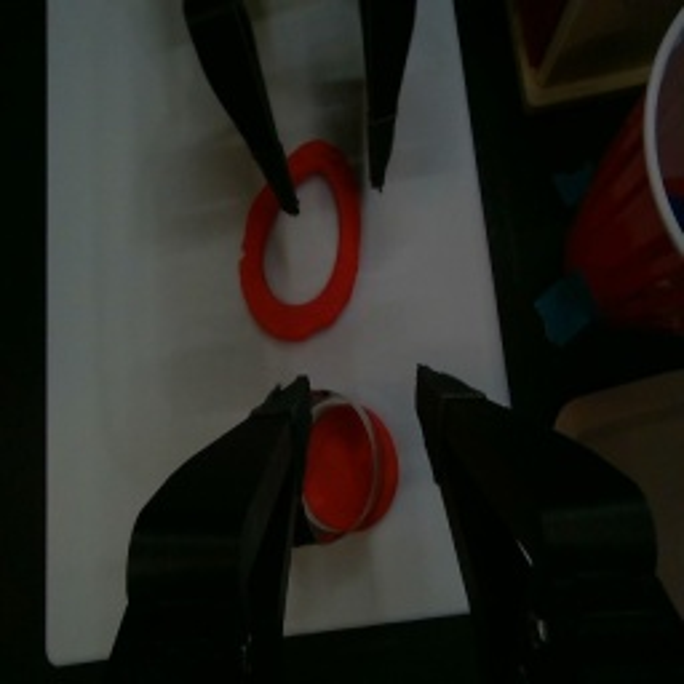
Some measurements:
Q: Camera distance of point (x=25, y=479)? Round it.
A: 23 centimeters
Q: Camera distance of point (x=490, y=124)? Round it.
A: 23 centimeters
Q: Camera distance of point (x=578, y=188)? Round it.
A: 23 centimeters
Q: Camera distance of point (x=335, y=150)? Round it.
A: 23 centimeters
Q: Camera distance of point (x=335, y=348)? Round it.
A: 23 centimeters
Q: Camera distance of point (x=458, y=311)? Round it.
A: 22 centimeters
